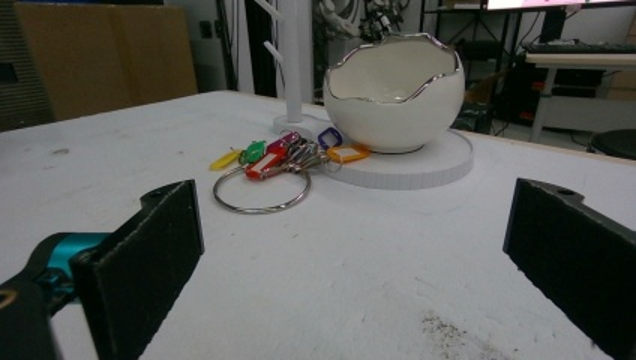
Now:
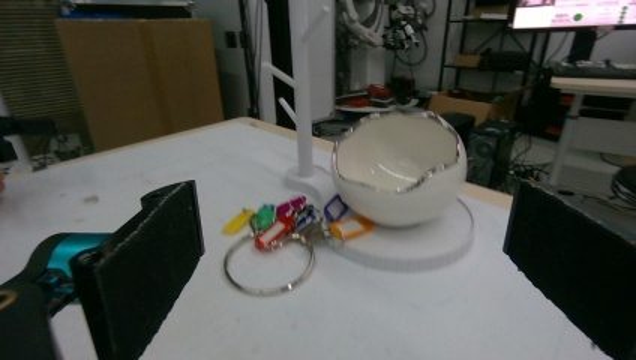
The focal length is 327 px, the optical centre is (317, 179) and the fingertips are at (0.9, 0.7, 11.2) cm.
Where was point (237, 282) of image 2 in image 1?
[229, 204]
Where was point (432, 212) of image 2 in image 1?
[431, 132]
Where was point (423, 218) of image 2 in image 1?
[422, 139]
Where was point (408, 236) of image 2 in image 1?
[408, 158]
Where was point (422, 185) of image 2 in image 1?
[420, 94]
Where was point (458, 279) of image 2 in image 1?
[463, 192]
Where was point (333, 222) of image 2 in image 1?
[329, 149]
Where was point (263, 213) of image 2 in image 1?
[252, 148]
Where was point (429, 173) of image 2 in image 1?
[426, 84]
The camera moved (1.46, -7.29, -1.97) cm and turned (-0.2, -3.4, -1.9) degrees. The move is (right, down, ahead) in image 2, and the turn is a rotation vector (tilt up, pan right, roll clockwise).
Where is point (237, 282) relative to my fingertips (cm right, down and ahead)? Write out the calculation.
In image 1: (229, 204)
Lens distortion: small
Corrected for the turn = (229, 204) rotated by (0.2, 3.4, 1.9) degrees = (249, 200)
Disparity in y = 200 − 282 = -82 px
Pixels from centre = 200 − 179 = 21 px
Depth = (focal length × move down − pixels from centre × move ahead) / disparity = (327 × (-7.29) − 21 × (-1.97)) / (-82) = (-2383.83 − (-41.37)) / (-82) = -2342.46 / (-82) = 28.6 cm
Right of the camera = (x − centre x) × depth / focal length = (237 − 317) × 28.6 / 327 = -7.0 cm
Down from the camera = (y − centre y) × depth / focal length = (282 − 179) × 28.6 / 327 = 9.0 cm
Offset = (right, down, depth) − fingertips = (-7.0, 9.0, 28.6) − (0.9, 0.7, 11.2) = (-7.9, 8.3, 17.4) cm
Between the fingers? no
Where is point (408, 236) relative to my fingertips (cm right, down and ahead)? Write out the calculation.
In image 1: (408, 158)
Lens distortion: small
Corrected for the turn = (408, 158) rotated by (0.2, 3.4, 1.9) degrees = (430, 160)
Disparity in y = 160 − 236 = -76 px
Pixels from centre = 160 − 179 = -19 px
Depth = (focal length × move down − pixels from centre × move ahead) / disparity = (327 × (-7.29) − (-19) × (-1.97)) / (-76) = (-2383.83 − 37.43) / (-76) = -2421.26 / (-76) = 31.9 cm
Right of the camera = (x − centre x) × depth / focal length = (408 − 317) × 31.9 / 327 = 8.9 cm
Down from the camera = (y − centre y) × depth / focal length = (236 − 179) × 31.9 / 327 = 5.6 cm
Offset = (right, down, depth) − fingertips = (8.9, 5.6, 31.9) − (0.9, 0.7, 11.2) = (8.0, 4.9, 20.7) cm
Between the fingers? no
